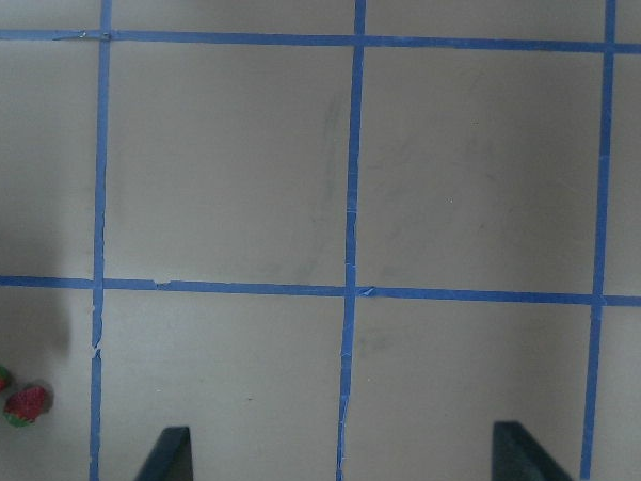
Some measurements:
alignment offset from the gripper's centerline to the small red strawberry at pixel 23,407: 27.4 cm left / 11.3 cm down
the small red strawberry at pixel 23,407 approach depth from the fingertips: 28.7 cm
